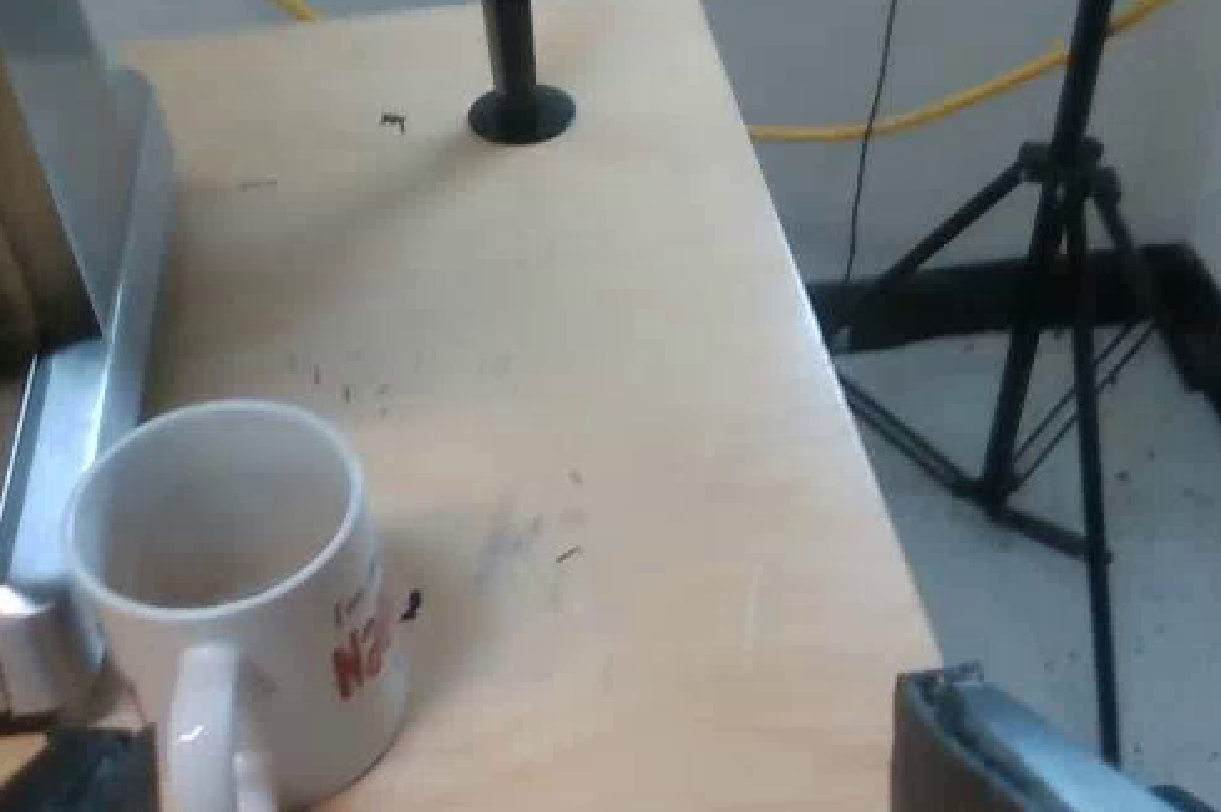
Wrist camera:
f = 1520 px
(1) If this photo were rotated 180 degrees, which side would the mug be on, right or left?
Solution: right
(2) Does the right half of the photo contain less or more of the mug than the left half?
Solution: less
